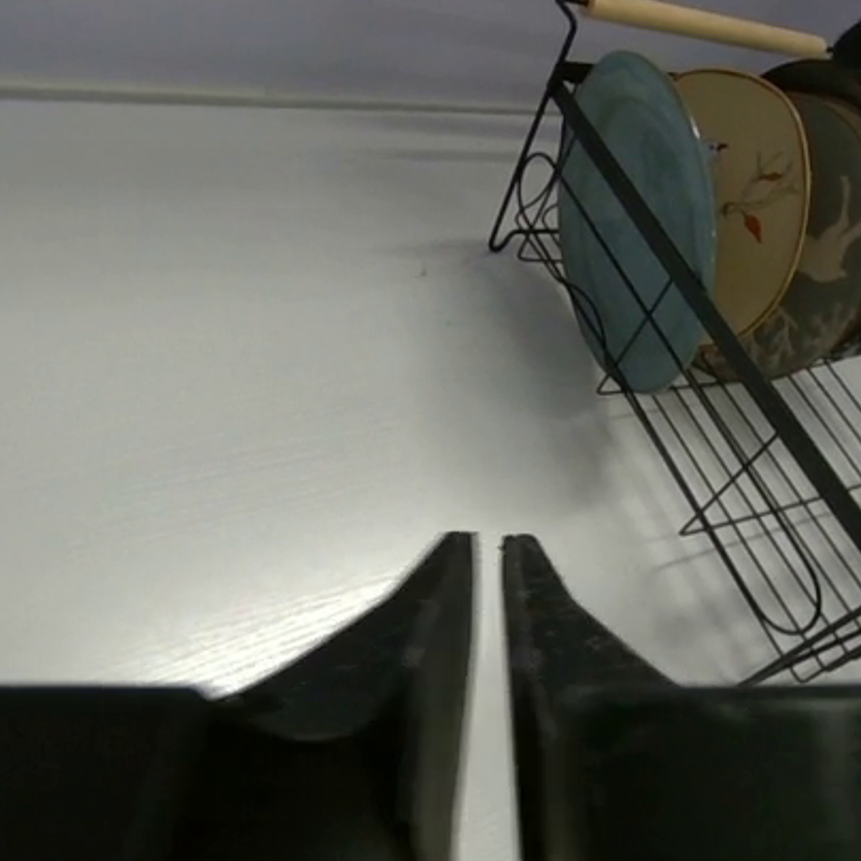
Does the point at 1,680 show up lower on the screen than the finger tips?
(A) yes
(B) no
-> (A)
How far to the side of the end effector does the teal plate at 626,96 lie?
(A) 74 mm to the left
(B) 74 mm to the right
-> (B)
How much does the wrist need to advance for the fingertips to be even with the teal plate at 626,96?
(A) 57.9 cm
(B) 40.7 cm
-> (B)
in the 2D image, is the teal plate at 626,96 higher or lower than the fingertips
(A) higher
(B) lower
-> (A)
